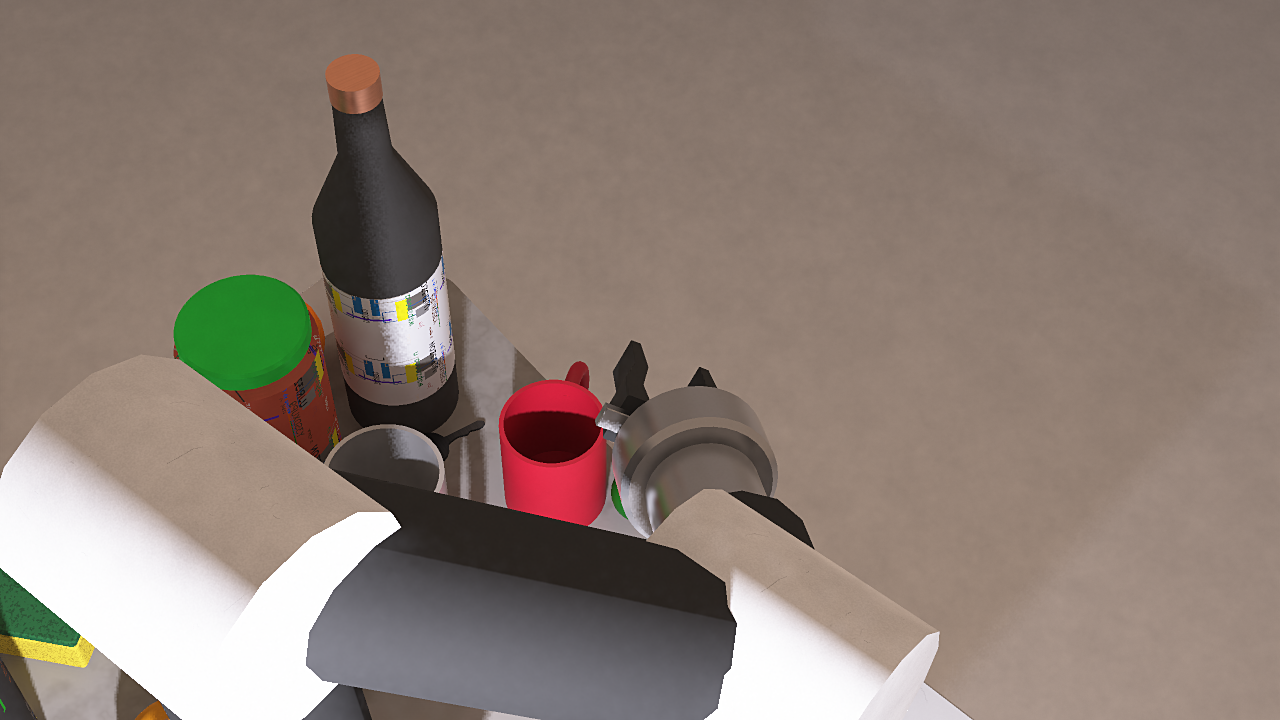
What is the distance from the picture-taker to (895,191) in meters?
2.42

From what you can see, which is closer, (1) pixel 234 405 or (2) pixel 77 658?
(1) pixel 234 405

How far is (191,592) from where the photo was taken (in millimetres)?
594

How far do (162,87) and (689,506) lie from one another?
1.99m

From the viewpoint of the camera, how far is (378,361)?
109.8cm

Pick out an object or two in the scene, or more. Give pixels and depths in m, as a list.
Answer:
- bottle (383,264): 1.024 m

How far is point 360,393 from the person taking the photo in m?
1.14

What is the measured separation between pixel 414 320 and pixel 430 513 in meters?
0.42

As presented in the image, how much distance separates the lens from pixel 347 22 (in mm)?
2617

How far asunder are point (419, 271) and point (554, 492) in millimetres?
163

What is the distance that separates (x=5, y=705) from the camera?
914mm

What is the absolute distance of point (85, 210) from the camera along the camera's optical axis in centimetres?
237.6

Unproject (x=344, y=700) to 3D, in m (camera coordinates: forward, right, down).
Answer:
(0.743, -0.128, 0.147)

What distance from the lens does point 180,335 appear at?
3.384ft

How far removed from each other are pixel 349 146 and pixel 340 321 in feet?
0.48

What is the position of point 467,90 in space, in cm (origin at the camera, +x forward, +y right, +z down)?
(253.1, -25.4, -39.6)

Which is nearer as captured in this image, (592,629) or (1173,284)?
(592,629)

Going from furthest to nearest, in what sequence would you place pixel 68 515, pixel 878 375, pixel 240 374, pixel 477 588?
pixel 878 375, pixel 240 374, pixel 477 588, pixel 68 515
